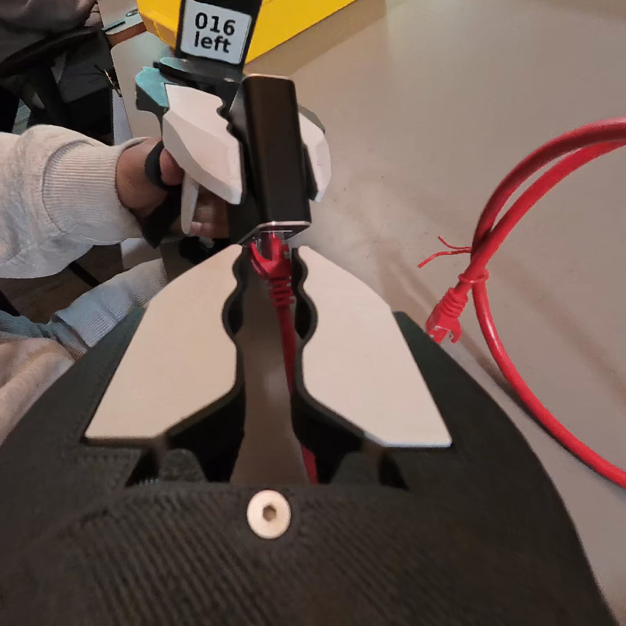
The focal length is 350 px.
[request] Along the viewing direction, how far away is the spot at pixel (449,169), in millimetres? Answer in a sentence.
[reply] The distance between the lens and the spot at pixel (449,169) is 265 millimetres.
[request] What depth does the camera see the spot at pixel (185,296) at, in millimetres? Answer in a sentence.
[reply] In this image, the depth of the spot at pixel (185,296) is roughly 96 millimetres.
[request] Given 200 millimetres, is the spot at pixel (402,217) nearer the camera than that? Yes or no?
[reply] no
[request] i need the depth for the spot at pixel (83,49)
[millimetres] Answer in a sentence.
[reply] The camera is separated from the spot at pixel (83,49) by 728 millimetres.
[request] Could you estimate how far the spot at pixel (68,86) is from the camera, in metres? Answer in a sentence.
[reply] Looking through the camera, the spot at pixel (68,86) is about 0.764 metres away.
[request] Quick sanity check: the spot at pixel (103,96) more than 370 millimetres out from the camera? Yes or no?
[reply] yes
